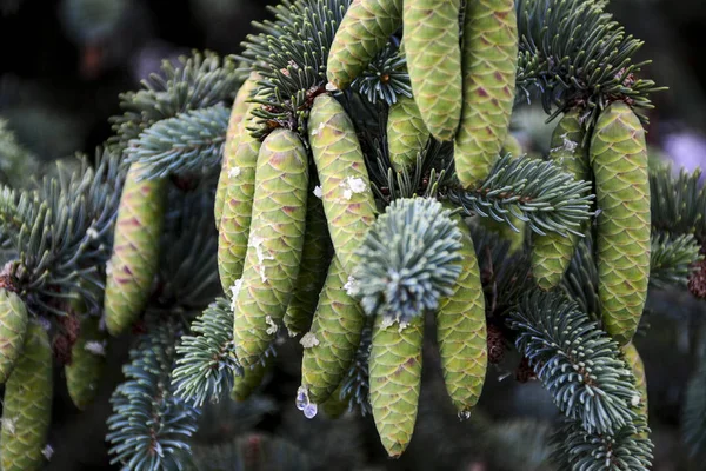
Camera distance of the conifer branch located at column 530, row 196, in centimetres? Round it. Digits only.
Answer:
41
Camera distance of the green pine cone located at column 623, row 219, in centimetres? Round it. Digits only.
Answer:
41
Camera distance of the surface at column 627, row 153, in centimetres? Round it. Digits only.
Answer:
41
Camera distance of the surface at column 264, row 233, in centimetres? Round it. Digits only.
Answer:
39
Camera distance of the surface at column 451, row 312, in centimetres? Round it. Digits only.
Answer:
40
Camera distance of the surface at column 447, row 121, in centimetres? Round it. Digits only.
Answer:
36
